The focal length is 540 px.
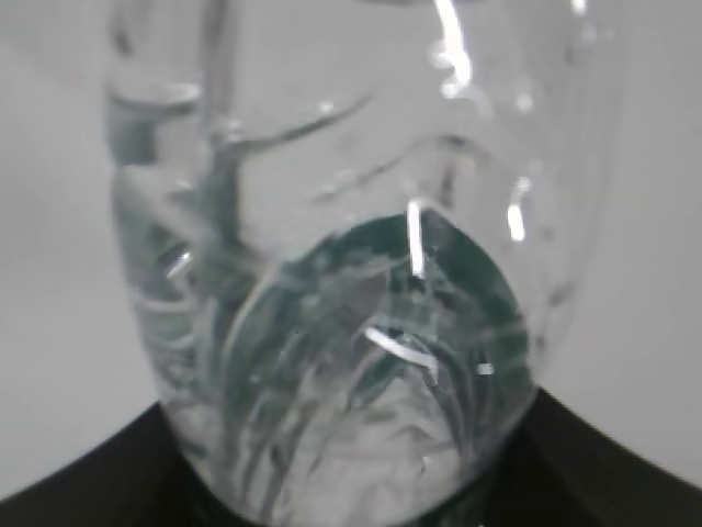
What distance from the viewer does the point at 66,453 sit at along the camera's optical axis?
376 mm

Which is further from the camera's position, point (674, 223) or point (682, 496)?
point (674, 223)

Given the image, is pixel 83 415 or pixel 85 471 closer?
pixel 85 471

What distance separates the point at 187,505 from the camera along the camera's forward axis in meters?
0.07

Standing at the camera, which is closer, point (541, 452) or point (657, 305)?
point (541, 452)

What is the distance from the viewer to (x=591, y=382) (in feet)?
1.18

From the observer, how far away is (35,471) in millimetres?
360

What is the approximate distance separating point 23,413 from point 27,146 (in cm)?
16.9

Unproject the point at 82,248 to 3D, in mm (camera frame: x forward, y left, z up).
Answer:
(341, 170, -3)

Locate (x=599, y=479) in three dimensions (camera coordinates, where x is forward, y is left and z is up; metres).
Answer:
(0.069, -0.031, -0.030)

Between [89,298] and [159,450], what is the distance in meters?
0.32

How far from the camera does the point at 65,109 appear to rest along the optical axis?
0.31 meters

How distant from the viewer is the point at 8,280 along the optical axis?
31.1 centimetres

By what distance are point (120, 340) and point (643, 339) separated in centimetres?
35.6

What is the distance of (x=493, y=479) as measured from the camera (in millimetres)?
97

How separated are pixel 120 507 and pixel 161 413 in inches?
1.02

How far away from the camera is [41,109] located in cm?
29.8

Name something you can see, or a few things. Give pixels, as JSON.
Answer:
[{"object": "bottle", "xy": [341, 286]}]
